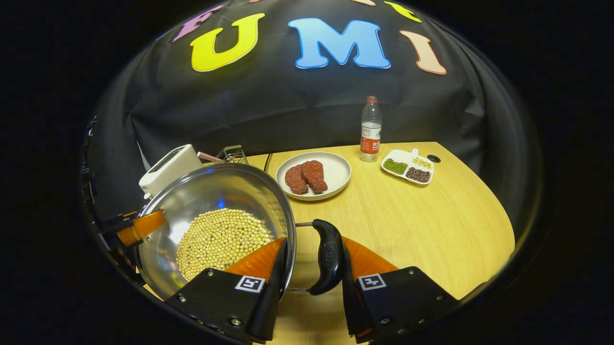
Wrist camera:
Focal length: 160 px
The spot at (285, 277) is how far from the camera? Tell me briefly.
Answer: In this image, the depth of the spot at (285, 277) is roughly 8.7 centimetres.
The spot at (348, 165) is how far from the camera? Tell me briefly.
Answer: In this image, the depth of the spot at (348, 165) is roughly 42.0 centimetres.
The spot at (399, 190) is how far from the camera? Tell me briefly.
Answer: In this image, the depth of the spot at (399, 190) is roughly 34.3 centimetres.
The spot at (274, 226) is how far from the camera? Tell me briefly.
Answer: In this image, the depth of the spot at (274, 226) is roughly 18.0 centimetres.
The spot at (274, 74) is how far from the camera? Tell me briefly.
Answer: In this image, the depth of the spot at (274, 74) is roughly 40.5 centimetres.
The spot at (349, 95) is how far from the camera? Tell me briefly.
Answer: In this image, the depth of the spot at (349, 95) is roughly 46.4 centimetres.
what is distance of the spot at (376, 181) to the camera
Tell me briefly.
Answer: The camera is separated from the spot at (376, 181) by 38.8 centimetres.
